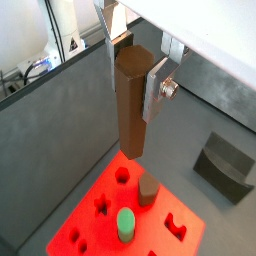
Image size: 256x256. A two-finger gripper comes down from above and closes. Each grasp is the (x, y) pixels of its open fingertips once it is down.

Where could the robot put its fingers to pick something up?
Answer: [[112, 227], [139, 227]]

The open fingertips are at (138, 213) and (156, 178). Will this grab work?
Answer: Yes

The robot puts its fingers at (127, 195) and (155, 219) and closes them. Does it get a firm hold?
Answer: No

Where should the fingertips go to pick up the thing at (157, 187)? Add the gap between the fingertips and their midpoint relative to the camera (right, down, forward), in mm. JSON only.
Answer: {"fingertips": [[132, 188], [162, 200]], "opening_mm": 65, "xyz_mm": [48, 105, 336]}

